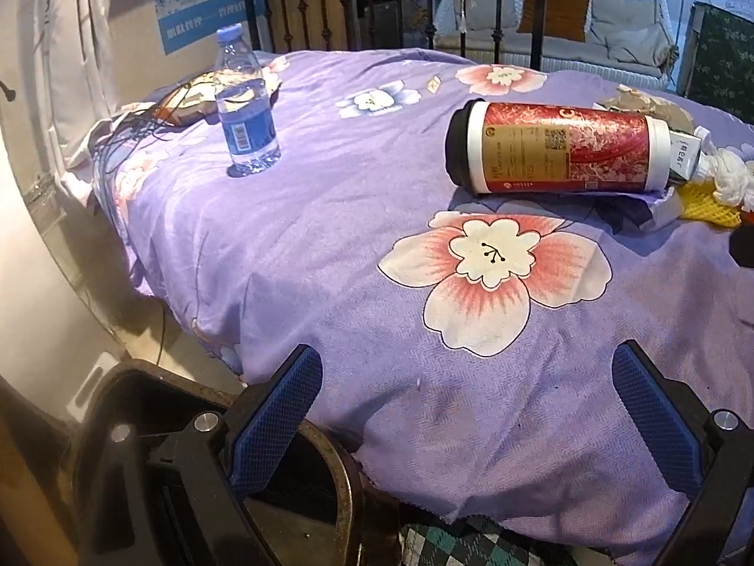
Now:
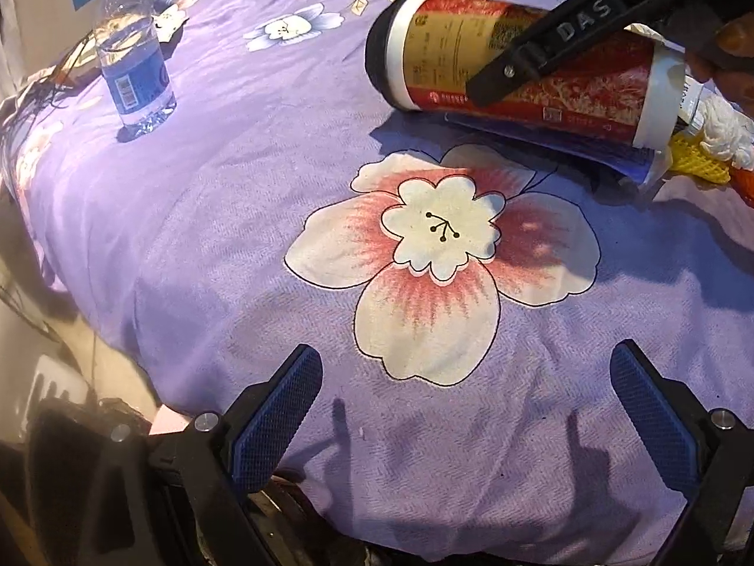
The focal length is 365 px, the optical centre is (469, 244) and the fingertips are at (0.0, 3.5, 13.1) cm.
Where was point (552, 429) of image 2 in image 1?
[561, 396]
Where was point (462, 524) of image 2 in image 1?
[484, 466]
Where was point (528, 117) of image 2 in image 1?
[573, 188]
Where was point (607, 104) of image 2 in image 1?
[626, 173]
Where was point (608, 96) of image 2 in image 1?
[626, 168]
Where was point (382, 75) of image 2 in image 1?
[463, 164]
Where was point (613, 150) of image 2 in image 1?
[632, 204]
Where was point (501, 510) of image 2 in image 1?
[517, 455]
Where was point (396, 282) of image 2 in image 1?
[456, 285]
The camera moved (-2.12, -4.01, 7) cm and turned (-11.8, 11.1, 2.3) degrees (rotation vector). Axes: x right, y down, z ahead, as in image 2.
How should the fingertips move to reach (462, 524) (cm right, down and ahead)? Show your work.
Match in image 1: (484, 466)
Lens distortion: too large to triangulate
Depth ≈ 11.7 cm
Right of the camera ≈ -0.3 cm
Down from the camera ≈ 11.5 cm
Offset = (right, down, depth) - fingertips = (-0.3, 11.5, 11.7) - (0.0, 3.5, 13.1) = (-0.3, 8.0, -1.4) cm
Between the fingers? no
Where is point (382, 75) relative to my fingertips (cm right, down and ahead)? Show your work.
Match in image 1: (463, 164)
Lens distortion: too large to triangulate
Depth ≈ 19.7 cm
Right of the camera ≈ -5.2 cm
Down from the camera ≈ -10.1 cm
Offset = (right, down, depth) - fingertips = (-5.2, -10.1, 19.7) - (0.0, 3.5, 13.1) = (-5.2, -13.6, 6.6) cm
Between the fingers? no
